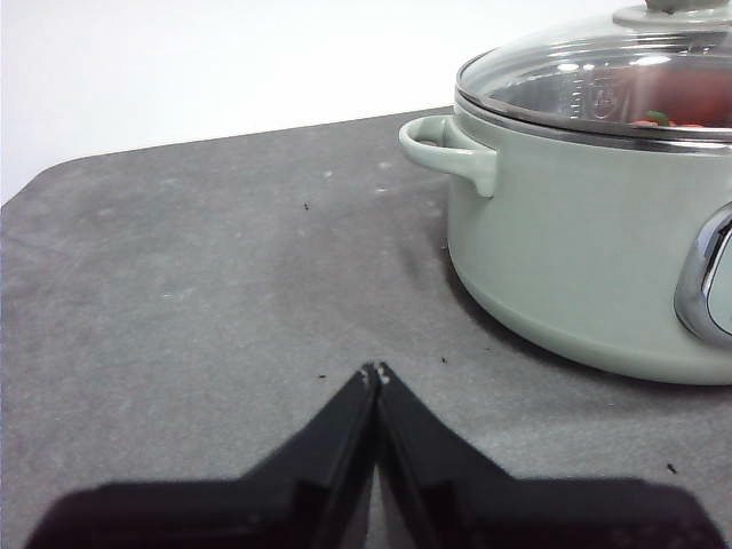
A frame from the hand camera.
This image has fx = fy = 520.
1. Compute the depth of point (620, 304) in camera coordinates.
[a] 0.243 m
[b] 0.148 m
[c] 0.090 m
[a] 0.243 m
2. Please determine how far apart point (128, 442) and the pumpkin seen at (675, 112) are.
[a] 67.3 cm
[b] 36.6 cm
[b] 36.6 cm
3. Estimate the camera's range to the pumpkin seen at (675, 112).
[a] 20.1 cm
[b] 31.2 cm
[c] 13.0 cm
[b] 31.2 cm
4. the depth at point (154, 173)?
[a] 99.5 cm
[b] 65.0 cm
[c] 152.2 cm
[b] 65.0 cm
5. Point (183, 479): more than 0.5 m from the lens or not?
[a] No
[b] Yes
[a] No
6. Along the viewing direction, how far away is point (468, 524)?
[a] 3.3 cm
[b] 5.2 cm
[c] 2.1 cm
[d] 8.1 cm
[b] 5.2 cm
